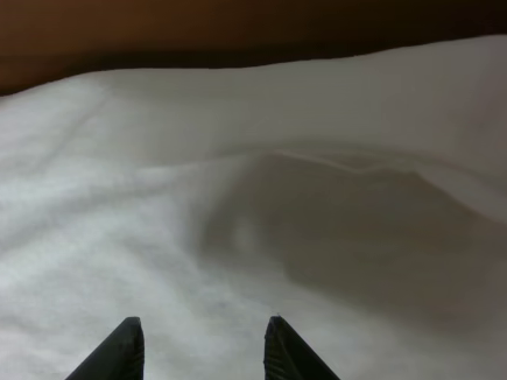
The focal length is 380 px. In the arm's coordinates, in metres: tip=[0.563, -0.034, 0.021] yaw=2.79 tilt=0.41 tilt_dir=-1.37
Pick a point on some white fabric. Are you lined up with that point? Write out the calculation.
White fabric: pixel (111, 196)
Spot straight below the gripper: (224, 309)
Offset right in the image ≈ -0.039 m
Offset up in the image ≈ 0.036 m
Image right, in the arm's axes = (cos(yaw), sin(yaw)) = (cos(2.79), sin(2.79)) = (-0.939, 0.344)
Image up, in the arm's axes = (-sin(yaw), cos(yaw)) = (-0.344, -0.939)
Move = offset right × image right + offset up × image up = -0.039 × (-0.939, 0.344) + 0.036 × (-0.344, -0.939) = (0.024, -0.047) m
Target = tip + move = (0.563, -0.034) + (0.024, -0.047) = (0.587, -0.081) m
Length of the move = √(0.024² + (-0.047)²) = 0.053 m
Lined up (within 0.02 m)? 0.053 ≥ 0.02, so no
